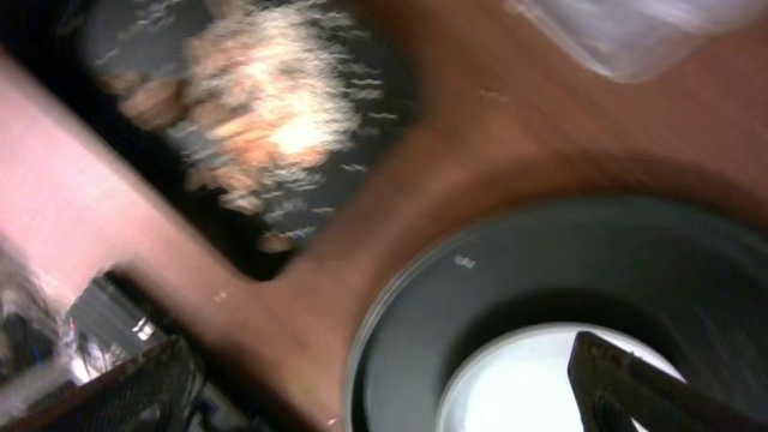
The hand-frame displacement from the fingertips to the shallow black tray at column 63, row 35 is 253 mm to the left, 67 mm up and 263 mm forward.
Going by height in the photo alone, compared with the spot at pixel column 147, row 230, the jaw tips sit lower.
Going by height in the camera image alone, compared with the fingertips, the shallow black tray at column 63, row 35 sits higher.
